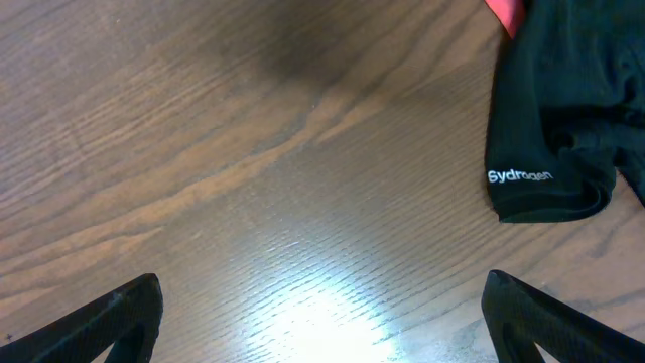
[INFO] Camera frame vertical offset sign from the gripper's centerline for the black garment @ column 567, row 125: up
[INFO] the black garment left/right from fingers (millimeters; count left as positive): -173
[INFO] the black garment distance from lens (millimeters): 227
